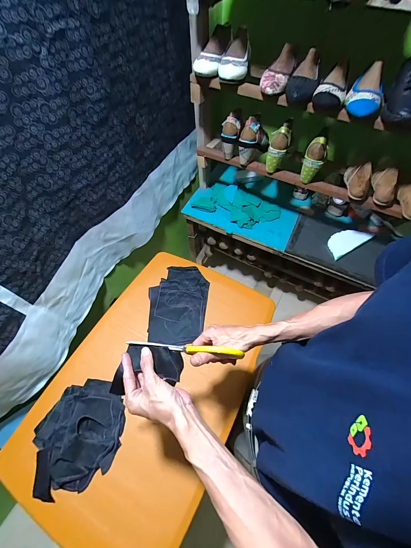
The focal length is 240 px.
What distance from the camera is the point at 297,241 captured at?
1060mm

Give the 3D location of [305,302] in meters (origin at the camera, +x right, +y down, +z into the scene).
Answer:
(0.663, 0.186, 1.592)

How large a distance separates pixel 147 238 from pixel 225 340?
715 mm

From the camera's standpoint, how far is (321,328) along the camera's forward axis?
1.413 ft

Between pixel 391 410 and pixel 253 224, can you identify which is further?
pixel 253 224

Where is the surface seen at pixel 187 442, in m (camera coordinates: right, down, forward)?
(-0.026, 0.239, 0.339)

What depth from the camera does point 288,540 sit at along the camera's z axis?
27.8 cm

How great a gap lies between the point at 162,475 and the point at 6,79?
2.988ft

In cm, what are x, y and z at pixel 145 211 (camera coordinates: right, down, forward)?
(-24.0, -24.9, 95.2)

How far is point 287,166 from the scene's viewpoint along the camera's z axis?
99.8 cm

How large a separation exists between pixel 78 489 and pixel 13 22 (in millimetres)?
933

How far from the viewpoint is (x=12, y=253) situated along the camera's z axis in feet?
1.78

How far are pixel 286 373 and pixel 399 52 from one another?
94.4 cm

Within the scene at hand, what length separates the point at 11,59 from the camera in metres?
0.43

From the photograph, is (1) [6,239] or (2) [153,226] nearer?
(1) [6,239]

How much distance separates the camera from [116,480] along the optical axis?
1.904 ft

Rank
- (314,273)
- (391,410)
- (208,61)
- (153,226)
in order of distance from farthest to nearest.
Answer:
(314,273) > (153,226) > (208,61) > (391,410)

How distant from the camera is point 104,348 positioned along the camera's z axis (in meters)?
0.74

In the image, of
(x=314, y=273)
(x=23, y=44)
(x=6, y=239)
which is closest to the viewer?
(x=23, y=44)

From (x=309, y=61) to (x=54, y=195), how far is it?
798mm

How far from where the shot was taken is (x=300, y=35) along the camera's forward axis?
0.69 meters

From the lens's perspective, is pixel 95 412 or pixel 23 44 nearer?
pixel 23 44

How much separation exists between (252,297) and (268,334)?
1.269ft
